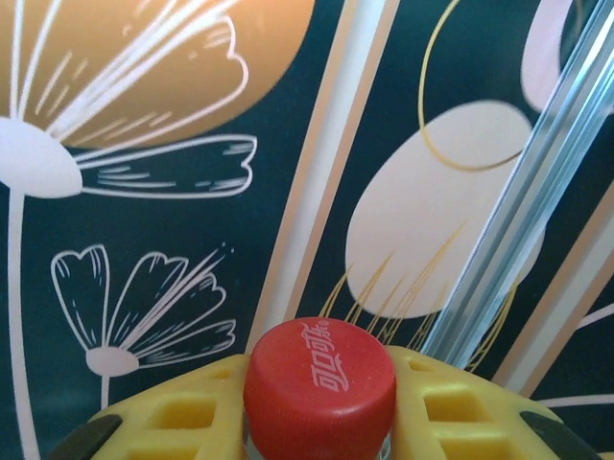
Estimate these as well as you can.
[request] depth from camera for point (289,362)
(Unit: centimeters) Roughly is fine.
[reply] approx. 7 cm
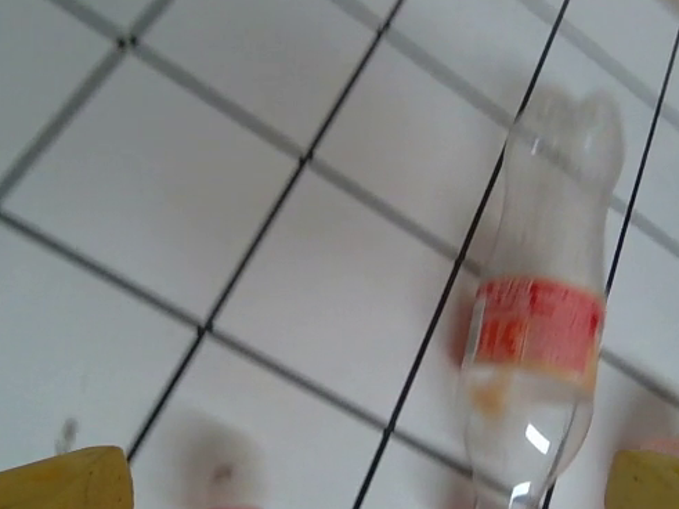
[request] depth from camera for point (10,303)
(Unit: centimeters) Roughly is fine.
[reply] approx. 22 cm
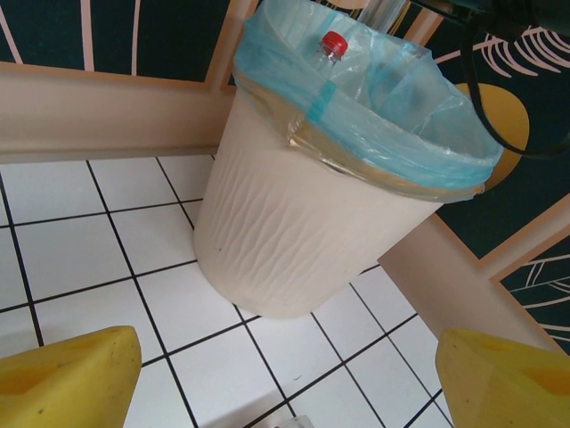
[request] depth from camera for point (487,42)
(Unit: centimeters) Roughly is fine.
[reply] approx. 51 cm
